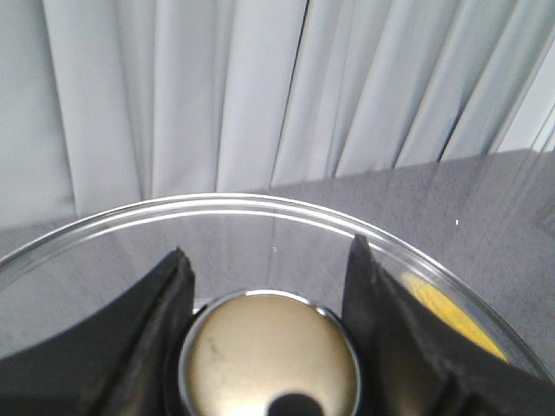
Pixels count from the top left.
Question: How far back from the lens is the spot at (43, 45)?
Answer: 42.2 centimeters

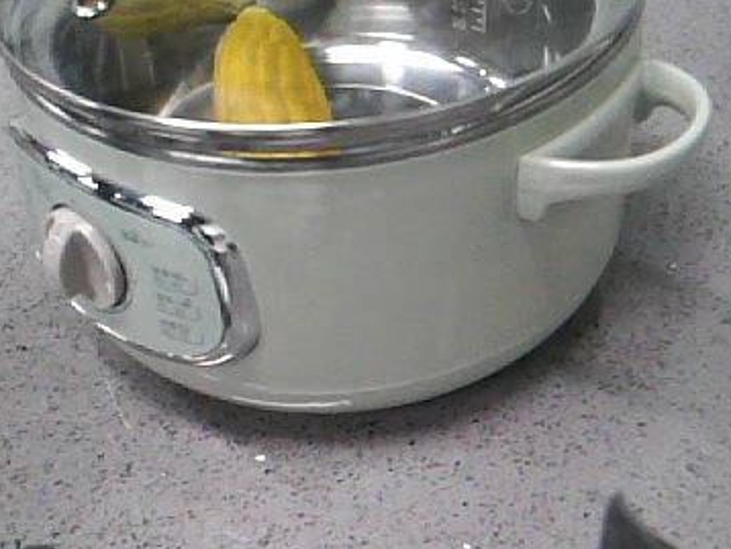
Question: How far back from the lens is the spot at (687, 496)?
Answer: 36.9 centimeters

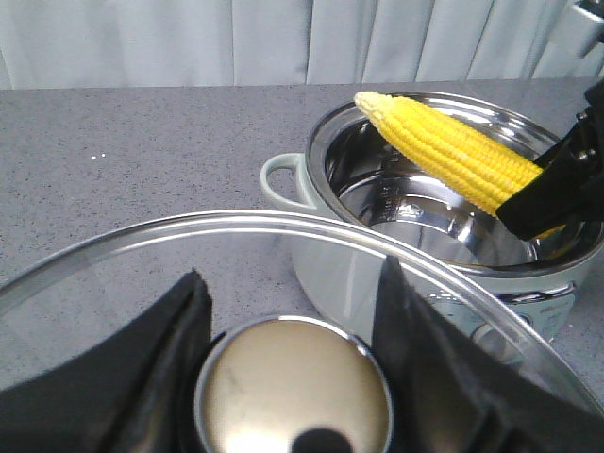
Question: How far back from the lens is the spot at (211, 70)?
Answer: 71.0 centimeters

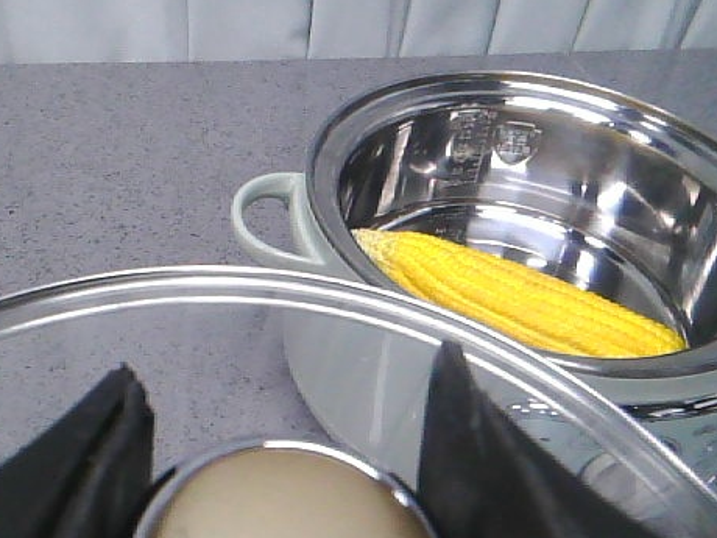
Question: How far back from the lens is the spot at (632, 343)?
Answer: 36.0 centimeters

